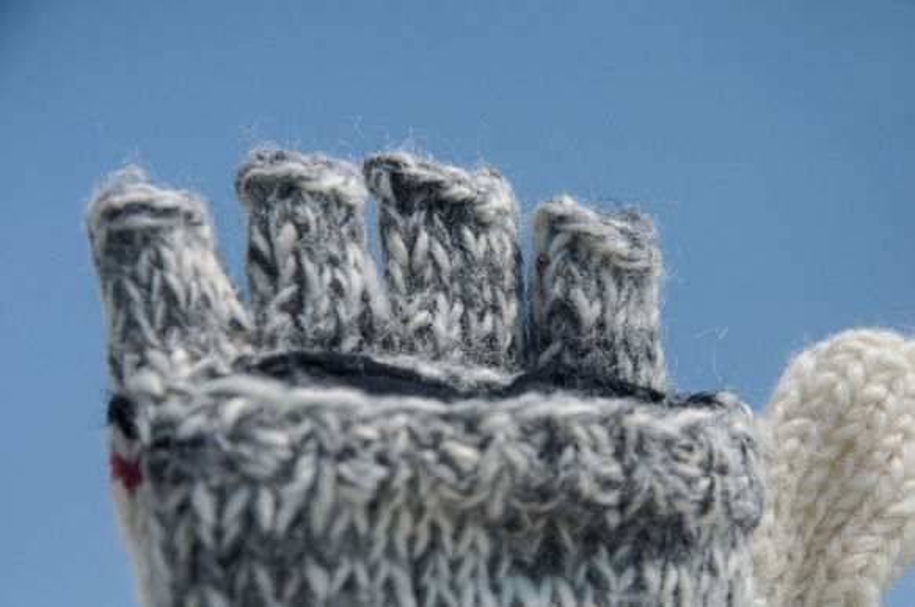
> From this vantage point, how far off is the knitted glove finger at (160,286)?
20.0 centimeters
> How wide is the knitted glove finger at (160,286), so I know how far to open the claw?
2.0 centimeters
